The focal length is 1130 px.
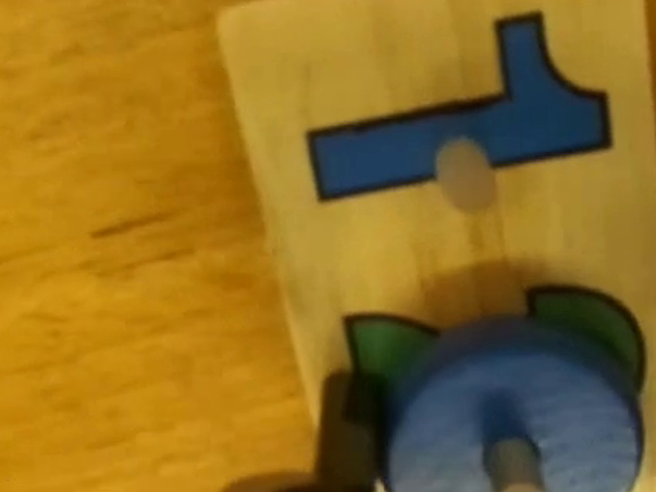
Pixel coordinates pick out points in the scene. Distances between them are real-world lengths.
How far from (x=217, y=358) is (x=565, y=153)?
5.9 centimetres

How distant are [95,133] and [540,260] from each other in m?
0.064

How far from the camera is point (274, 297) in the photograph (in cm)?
16.6

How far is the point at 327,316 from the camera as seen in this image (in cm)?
16.5

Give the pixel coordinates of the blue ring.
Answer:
[446, 446]

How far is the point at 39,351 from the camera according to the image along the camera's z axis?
16.9 cm

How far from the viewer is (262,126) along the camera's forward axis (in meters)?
0.155

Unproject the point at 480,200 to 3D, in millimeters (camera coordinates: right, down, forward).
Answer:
(21, -6, 157)

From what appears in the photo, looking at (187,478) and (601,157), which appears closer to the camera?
(601,157)

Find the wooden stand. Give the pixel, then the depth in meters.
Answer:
(565, 225), 0.158 meters

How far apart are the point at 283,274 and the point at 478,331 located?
0.098ft

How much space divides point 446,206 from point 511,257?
0.46 inches

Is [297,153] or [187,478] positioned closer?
[297,153]

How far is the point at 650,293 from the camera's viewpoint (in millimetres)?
163

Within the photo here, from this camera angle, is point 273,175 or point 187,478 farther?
point 187,478

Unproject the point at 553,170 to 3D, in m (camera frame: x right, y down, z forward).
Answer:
(0.031, -0.010, 0.156)

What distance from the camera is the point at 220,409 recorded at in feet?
0.567

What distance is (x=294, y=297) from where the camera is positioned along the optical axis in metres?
0.164

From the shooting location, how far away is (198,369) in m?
0.170
